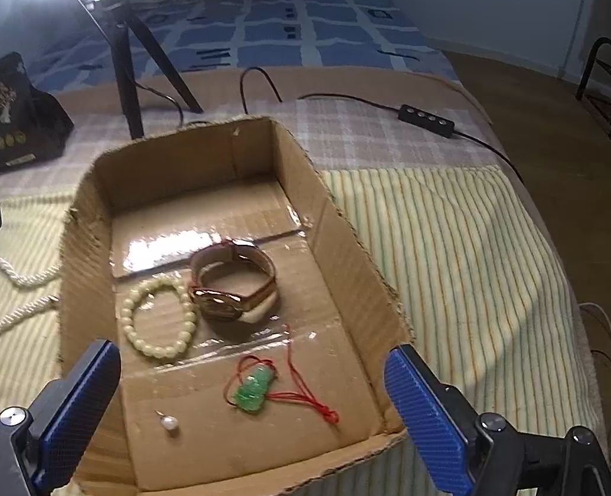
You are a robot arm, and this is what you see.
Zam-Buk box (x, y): no Zam-Buk box in view
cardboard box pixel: (365,269)
